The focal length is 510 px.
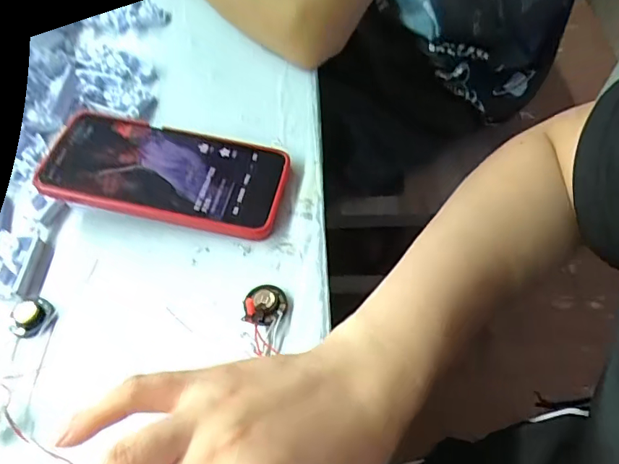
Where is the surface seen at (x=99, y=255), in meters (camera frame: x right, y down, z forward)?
(-0.141, 0.016, 0.343)

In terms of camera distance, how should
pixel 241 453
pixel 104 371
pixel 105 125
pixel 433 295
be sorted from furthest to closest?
1. pixel 105 125
2. pixel 104 371
3. pixel 433 295
4. pixel 241 453

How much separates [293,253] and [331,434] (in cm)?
15.0

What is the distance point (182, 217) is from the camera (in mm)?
334

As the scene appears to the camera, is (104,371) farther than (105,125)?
No

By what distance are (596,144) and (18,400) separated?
34.7 cm

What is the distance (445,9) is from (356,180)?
255 millimetres

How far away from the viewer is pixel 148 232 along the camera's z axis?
1.142 feet

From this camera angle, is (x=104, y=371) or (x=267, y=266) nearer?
(x=104, y=371)

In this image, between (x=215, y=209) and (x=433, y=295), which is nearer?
(x=433, y=295)

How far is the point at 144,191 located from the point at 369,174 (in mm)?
449

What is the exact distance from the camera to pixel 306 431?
19.6 centimetres

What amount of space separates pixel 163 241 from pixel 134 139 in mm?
82

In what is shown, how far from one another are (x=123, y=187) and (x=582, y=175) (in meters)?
0.285

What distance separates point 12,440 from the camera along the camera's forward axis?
10.69 inches

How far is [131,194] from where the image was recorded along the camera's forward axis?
0.340 meters

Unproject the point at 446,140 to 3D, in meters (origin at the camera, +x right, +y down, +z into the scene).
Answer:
(0.198, -0.132, 0.735)

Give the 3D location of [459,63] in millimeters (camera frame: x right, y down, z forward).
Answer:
(188, -211, 638)

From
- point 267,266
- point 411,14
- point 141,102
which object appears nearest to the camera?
point 267,266

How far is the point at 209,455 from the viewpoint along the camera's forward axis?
7.37 inches

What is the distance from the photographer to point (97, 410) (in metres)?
0.208

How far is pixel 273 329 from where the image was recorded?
0.299m

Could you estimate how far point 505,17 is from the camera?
2.070 feet
